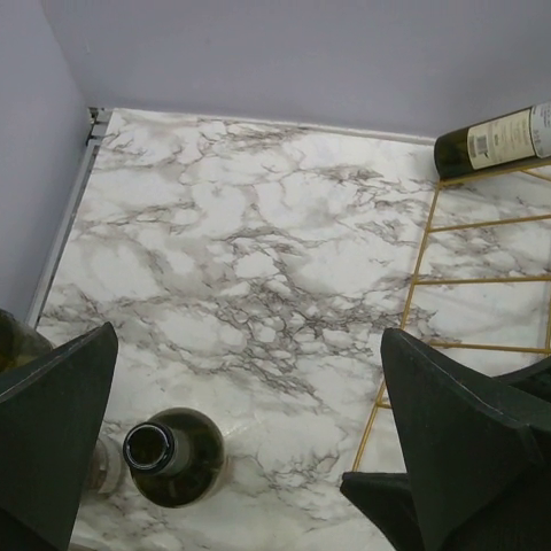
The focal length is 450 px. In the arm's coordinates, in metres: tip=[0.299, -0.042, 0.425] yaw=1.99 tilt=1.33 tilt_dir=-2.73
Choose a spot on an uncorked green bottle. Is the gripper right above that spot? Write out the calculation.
Uncorked green bottle: at (168, 452)
Where the gripper would land: (247, 452)
Gap right in the image ≈ -0.044 m
Gap up in the image ≈ -0.025 m
Image right, in the arm's axes = (cos(yaw), sin(yaw)) = (cos(1.99), sin(1.99)) = (-0.407, 0.913)
Image up, in the arm's axes = (-sin(yaw), cos(yaw)) = (-0.913, -0.407)
Move = gap right · image right + gap up · image up = -0.044 · (-0.407, 0.913) + (-0.025) · (-0.913, -0.407) = (0.041, -0.030) m
New position = tip + move = (0.299, -0.042) + (0.041, -0.030) = (0.340, -0.072) m
Length of the move = √(0.041² + (-0.030)²) = 0.051 m
Lined up (within 0.02 m)? 0.051 ≥ 0.02, so no
